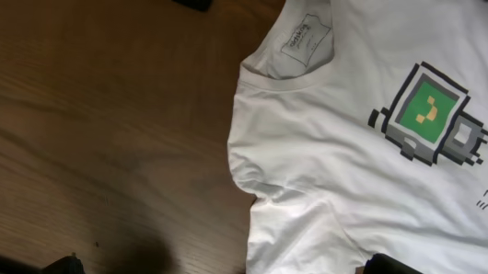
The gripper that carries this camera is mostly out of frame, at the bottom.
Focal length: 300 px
- measured fingertip distance to the T-shirt at (373, 136): 32.3 centimeters
